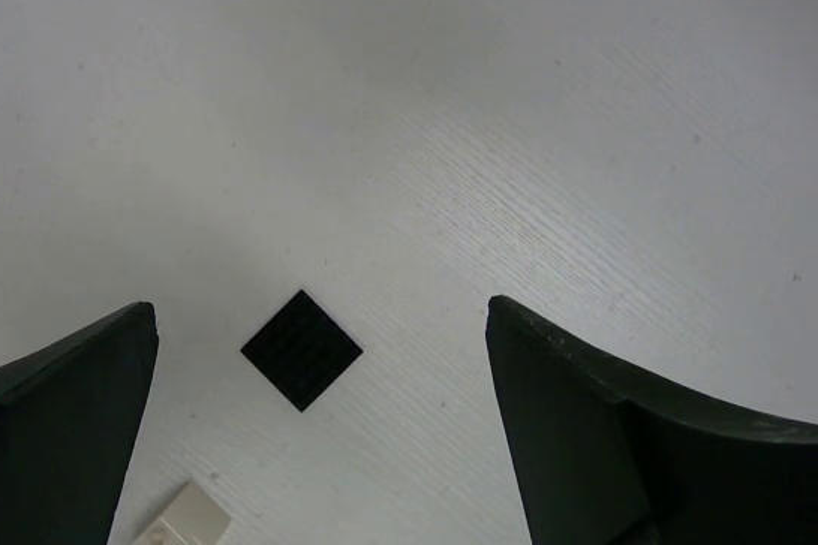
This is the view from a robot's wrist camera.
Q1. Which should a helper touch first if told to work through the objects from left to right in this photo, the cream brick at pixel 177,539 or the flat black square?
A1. the cream brick

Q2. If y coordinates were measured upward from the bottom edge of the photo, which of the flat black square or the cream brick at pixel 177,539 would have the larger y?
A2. the flat black square

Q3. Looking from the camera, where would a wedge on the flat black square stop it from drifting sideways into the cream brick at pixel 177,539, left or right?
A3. left

